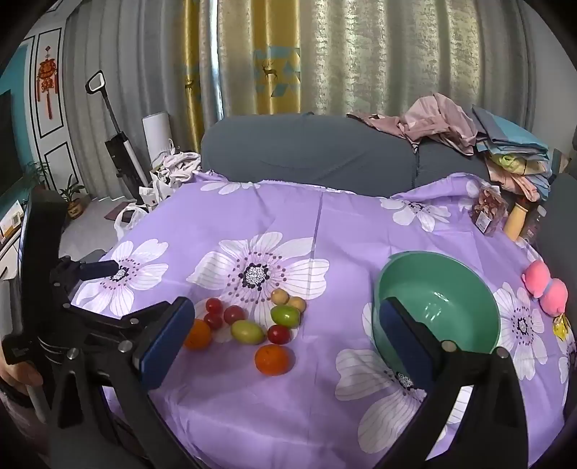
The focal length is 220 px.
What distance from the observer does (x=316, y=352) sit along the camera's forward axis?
0.858 feet

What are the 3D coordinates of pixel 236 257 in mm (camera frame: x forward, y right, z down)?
(392, -95, 38)

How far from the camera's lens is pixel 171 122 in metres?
1.081

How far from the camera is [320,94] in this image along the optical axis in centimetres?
89.4

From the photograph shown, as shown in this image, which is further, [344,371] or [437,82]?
[437,82]

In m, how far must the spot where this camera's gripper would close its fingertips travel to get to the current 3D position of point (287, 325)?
0.185

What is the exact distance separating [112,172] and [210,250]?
1.814m

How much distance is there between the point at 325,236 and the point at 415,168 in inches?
15.77

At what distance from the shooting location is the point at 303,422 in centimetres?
18.2

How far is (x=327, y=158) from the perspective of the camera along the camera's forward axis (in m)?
0.654

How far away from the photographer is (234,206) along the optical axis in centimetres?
57.4

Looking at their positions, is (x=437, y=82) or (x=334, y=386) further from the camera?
(x=437, y=82)

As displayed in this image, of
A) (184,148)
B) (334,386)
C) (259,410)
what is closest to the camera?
(259,410)

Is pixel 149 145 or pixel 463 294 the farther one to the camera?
pixel 149 145

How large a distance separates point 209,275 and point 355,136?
569 mm

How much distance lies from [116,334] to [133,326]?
15mm

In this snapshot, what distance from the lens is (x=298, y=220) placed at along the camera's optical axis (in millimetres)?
513

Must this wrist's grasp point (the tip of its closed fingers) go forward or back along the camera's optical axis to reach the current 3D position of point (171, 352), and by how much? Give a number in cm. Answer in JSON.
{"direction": "back", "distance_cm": 5.2}

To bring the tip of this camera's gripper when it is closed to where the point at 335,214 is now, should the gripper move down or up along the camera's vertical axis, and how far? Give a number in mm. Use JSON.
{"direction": "up", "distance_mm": 90}

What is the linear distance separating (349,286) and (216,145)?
68.9 cm

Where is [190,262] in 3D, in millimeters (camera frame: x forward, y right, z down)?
(401, -192, 51)

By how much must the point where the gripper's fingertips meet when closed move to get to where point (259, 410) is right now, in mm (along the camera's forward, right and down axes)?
(67, -35, 165)

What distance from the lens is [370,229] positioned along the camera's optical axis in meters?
0.480

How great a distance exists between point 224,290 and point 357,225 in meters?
0.322

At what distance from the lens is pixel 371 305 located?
0.293 meters

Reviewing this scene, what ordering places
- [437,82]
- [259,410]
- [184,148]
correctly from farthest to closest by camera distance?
[184,148] → [437,82] → [259,410]

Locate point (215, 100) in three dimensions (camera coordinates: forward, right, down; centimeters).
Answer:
(98.2, -39.4, -72.4)
